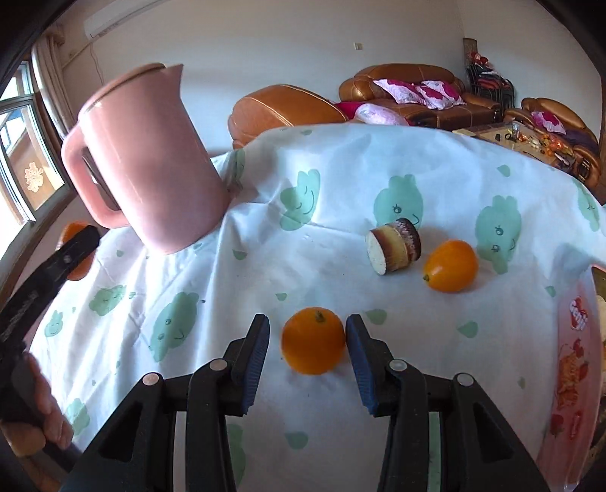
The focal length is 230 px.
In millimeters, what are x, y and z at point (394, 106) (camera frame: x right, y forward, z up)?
(739, 1512, 1279)

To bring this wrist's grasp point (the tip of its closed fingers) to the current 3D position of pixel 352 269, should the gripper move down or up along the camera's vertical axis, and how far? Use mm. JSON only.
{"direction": "up", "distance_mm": 30}

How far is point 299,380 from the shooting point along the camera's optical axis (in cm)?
12.5

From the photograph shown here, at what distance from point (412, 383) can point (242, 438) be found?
4.04 inches

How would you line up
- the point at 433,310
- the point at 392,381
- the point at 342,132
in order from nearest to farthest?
the point at 392,381, the point at 433,310, the point at 342,132

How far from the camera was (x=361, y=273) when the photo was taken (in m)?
0.168

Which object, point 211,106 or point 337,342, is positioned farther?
point 211,106

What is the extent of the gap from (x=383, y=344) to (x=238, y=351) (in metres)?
0.061

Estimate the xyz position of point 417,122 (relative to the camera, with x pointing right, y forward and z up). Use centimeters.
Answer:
(90.9, 147.6, 112.4)

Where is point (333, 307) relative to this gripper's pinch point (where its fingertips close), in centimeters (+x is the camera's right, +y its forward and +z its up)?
(1.8, 2.5, 0.5)

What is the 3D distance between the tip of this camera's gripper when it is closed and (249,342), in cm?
4.5

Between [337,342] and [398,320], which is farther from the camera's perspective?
[398,320]

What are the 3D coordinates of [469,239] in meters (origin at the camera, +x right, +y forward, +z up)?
(0.133, 0.155, 0.017)

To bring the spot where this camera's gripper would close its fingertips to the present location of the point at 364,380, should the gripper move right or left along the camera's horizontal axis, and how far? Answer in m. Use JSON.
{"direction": "right", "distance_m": 0.021}

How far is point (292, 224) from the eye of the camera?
8.70 inches

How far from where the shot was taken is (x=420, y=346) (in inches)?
4.73

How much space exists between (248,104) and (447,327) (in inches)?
53.30

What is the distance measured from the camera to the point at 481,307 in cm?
12.0

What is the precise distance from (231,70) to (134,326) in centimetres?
220.9

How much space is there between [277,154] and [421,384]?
0.803 ft

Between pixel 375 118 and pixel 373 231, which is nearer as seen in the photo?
pixel 373 231

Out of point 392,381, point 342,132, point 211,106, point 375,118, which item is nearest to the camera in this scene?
point 392,381

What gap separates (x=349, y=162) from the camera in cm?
20.1

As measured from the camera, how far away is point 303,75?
5.690 ft

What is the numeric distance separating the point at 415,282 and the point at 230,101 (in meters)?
2.219

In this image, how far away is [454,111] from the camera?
159.2cm

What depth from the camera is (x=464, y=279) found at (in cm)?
12.4
